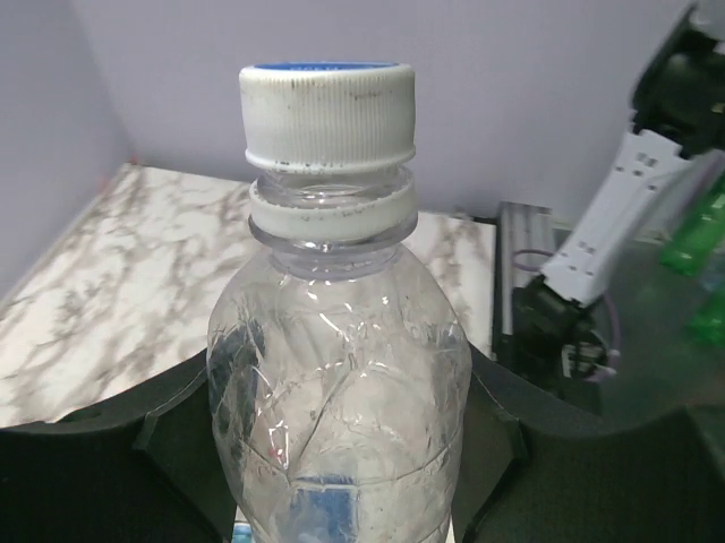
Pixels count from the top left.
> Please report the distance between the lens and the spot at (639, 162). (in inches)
16.1
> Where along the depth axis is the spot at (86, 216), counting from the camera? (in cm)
78.0
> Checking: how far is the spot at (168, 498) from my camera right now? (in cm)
7.5
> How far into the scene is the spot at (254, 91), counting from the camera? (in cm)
6.6
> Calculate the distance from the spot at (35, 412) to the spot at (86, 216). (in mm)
370
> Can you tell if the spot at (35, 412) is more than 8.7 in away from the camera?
yes
